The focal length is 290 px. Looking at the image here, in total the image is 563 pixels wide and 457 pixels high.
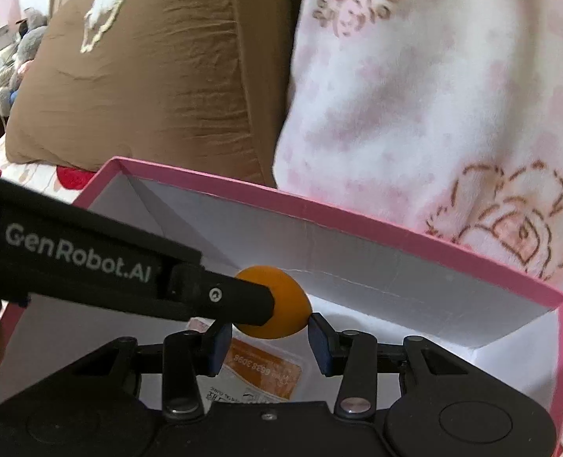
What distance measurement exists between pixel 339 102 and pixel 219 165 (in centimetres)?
11.8

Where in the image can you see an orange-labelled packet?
[266,370]

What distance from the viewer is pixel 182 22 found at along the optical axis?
18.4 cm

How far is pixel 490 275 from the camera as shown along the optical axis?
11.1 centimetres

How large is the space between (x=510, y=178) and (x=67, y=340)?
0.292 metres

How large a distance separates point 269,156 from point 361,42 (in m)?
0.130

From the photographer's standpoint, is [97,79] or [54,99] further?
[54,99]

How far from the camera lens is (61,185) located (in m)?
0.329

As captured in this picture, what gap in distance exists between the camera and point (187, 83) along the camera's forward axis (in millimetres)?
211

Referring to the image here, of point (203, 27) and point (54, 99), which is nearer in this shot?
point (203, 27)

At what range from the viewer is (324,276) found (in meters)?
0.181

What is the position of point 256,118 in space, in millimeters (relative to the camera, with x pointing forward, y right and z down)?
(231, -19, -91)

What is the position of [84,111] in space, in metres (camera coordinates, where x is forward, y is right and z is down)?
(0.270, -0.228, -0.145)

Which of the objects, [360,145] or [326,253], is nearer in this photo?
[326,253]

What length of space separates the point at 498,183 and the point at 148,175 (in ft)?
0.669

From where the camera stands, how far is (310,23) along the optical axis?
0.561ft

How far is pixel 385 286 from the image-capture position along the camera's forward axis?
158mm

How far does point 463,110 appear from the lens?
0.123 metres
